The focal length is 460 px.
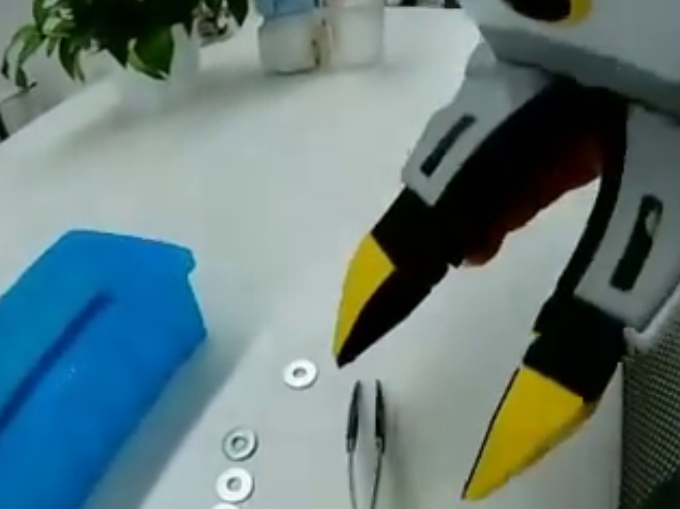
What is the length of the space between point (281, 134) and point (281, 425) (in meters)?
0.337

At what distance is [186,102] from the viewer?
0.632 m

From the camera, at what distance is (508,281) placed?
9.95 inches

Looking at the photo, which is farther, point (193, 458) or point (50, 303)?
point (50, 303)

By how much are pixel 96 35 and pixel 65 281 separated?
16.90 inches

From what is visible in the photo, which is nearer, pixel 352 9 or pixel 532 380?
pixel 532 380

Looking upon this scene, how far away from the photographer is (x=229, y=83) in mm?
682

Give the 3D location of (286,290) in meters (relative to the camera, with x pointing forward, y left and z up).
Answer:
(0.264, 0.031, -0.020)

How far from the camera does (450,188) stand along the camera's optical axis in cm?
14.0

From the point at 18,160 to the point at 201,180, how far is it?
0.496 meters

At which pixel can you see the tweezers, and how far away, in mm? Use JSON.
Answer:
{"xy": [352, 434], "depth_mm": 181}

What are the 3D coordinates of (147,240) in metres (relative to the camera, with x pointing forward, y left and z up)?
(0.231, 0.103, 0.012)

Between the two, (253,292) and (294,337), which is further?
(253,292)

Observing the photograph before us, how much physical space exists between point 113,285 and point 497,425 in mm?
250

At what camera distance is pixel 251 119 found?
51.2 cm

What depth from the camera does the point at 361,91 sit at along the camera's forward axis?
0.557 metres

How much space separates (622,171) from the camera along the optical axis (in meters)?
0.103

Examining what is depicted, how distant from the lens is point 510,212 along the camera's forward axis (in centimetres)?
14.6
